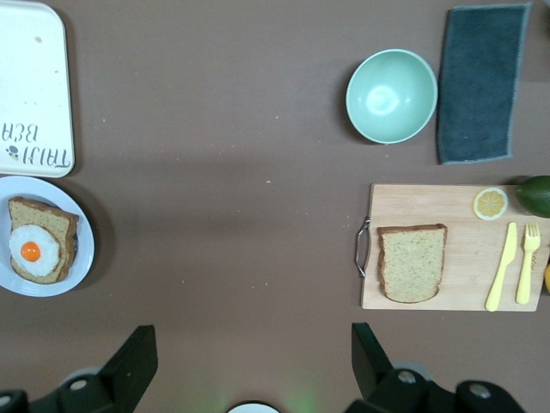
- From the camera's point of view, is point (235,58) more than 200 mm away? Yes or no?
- Yes.
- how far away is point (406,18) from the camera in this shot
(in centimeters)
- It's 50.7 cm away.
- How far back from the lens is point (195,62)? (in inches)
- The camera is 20.7 in from point (195,62).
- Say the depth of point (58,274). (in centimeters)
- Looks like 56.7 cm.
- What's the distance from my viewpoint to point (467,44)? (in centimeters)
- It's about 51.0 cm away.
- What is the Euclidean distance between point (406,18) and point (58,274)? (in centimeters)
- About 70.5 cm, straight-line.
